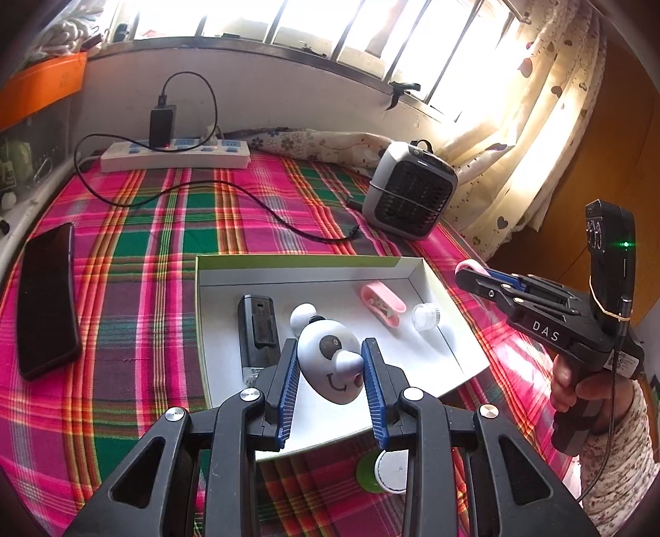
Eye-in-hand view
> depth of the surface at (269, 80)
37 cm
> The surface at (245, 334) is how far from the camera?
16 cm
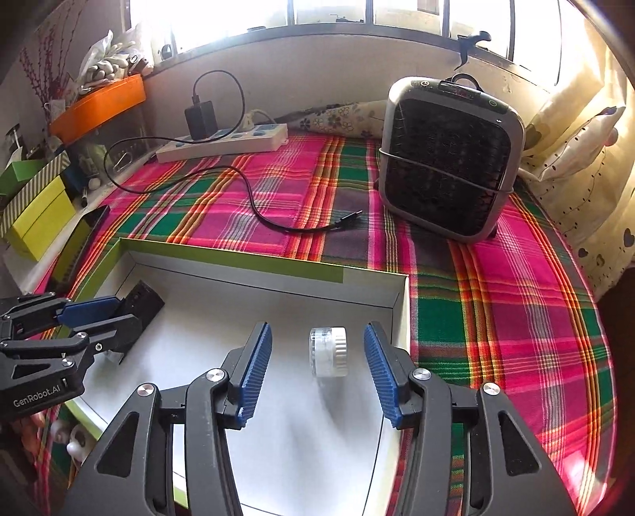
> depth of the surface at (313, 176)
28 cm
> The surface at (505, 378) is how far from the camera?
12 cm
